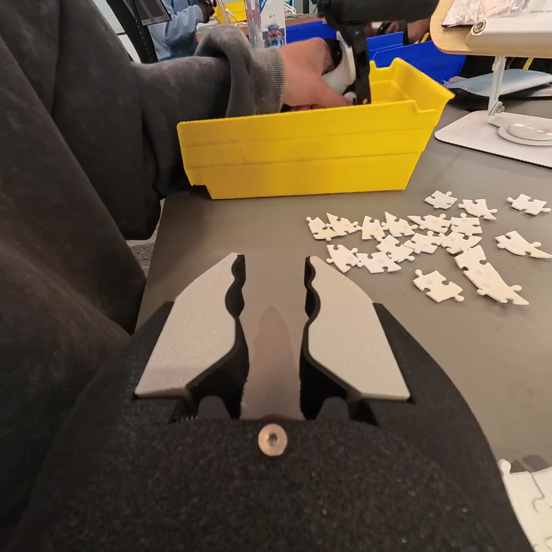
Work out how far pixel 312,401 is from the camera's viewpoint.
6.3in

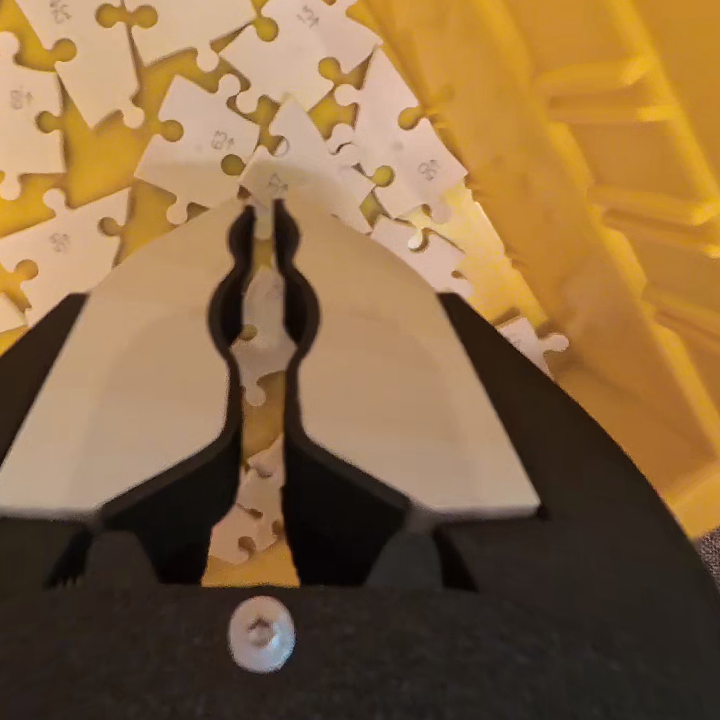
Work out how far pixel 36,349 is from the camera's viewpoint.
3.1in

